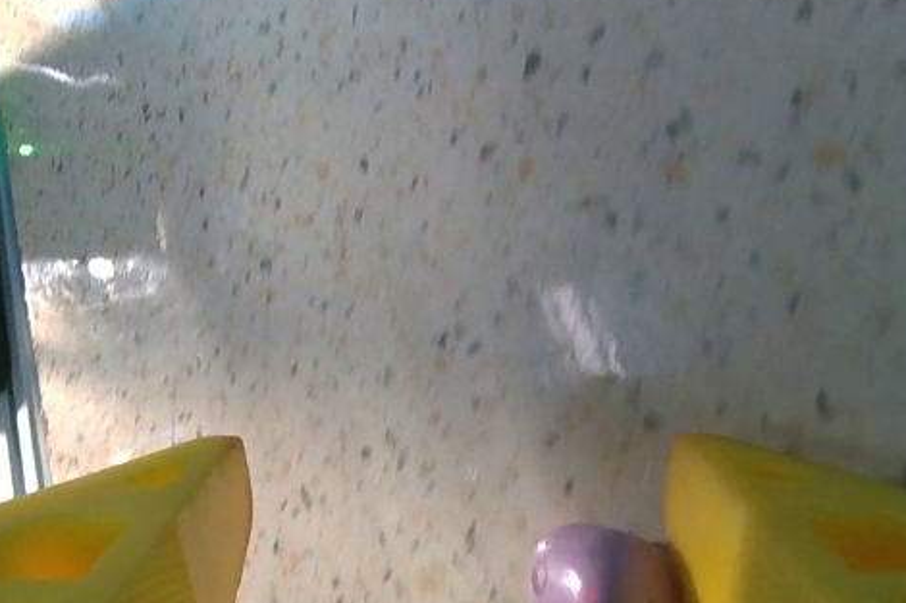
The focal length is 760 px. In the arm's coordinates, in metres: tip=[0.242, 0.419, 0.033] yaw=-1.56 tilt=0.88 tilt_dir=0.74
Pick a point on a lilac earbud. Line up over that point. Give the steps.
Lilac earbud: pixel (604, 590)
Going straight down, the gripper lands at: (557, 448)
Gap right in the picture: about 0.013 m
Gap up in the picture: about -0.014 m
Picture right, in the arm's axes = (cos(yaw), sin(yaw)) = (cos(-1.56), sin(-1.56)) = (0.011, -1.000)
Picture up, in the arm's axes = (-sin(yaw), cos(yaw)) = (1.000, 0.011)
Move = gap right * picture right + gap up * picture up = 0.013 * (0.011, -1.000) + (-0.014) * (1.000, 0.011) = (-0.014, -0.013) m
Goal = tip + move = (0.242, 0.419) + (-0.014, -0.013) = (0.228, 0.406) m
Length of the move = sqrt((-0.014)^2 + (-0.013)^2) = 0.019 m
Already lined up (within 0.02 m)? 0.019 < 0.02, so yes
